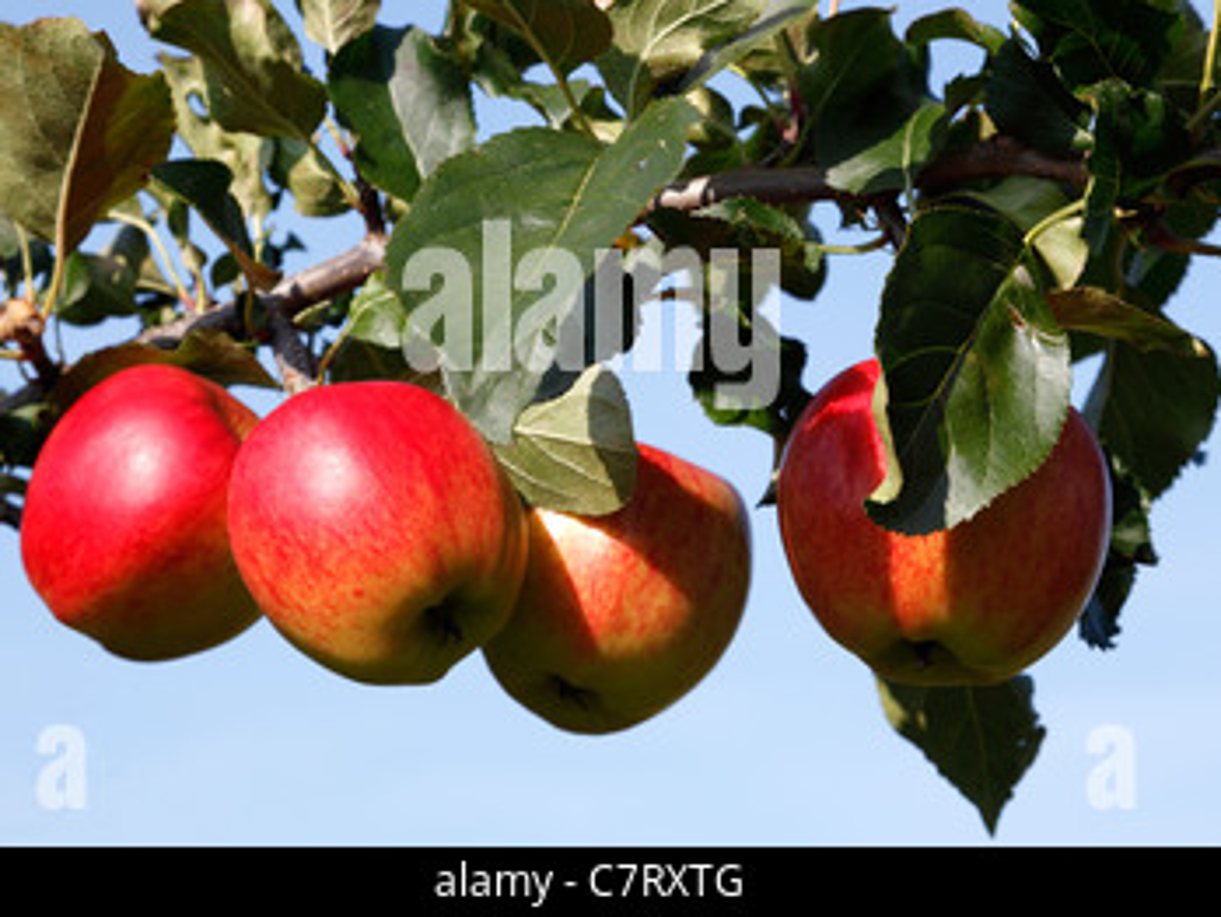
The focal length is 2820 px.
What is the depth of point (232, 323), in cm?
75.0
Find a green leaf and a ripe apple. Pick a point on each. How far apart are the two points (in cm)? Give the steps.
Green leaf: at (519, 250), depth ≈ 59.1 cm
Ripe apple: at (949, 572), depth ≈ 66.6 cm
Offset in the image plane ≈ 12.4 cm
Depth offset = 66.6 - 59.1 = 7.5 cm
Straight-line distance = √(offset in the image plane² + depth offset²) = √(12.4² + 7.5²) = 14.5 cm
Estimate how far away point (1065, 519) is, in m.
0.673
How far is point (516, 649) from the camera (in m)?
0.729
